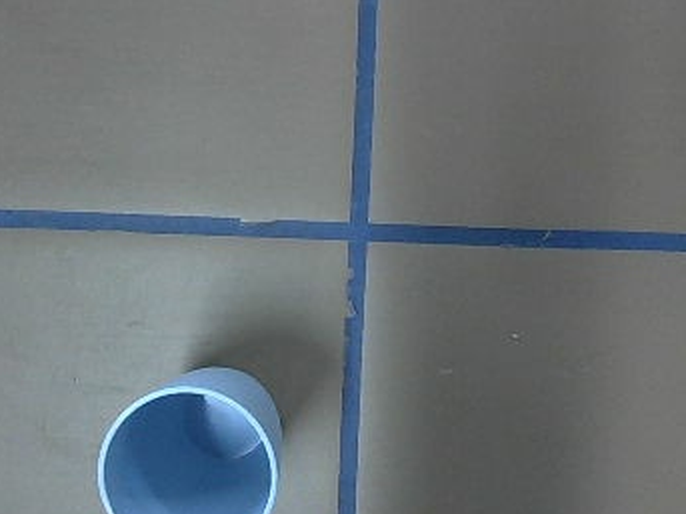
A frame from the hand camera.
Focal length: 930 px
depth from camera for point (545, 137)
I'd say 19.3in.
How far away from the viewer does point (197, 51) sit?
Looks like 19.4in.
Depth of point (143, 239) from the viewer?
Around 19.7in.
Check whether the distance from the camera to point (445, 343) is below 40in.
yes
Please estimate how far point (205, 135) lies from point (143, 239).
About 2.6in.
